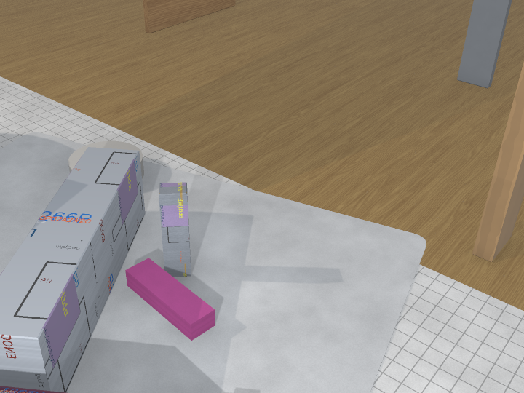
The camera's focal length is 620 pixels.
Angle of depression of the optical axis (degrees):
33
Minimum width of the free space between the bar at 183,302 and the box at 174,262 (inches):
0.2
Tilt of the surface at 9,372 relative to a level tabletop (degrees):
90
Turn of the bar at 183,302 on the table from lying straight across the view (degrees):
46
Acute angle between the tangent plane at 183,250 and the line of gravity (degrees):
0
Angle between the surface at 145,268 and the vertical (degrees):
90
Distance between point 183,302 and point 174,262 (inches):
1.8
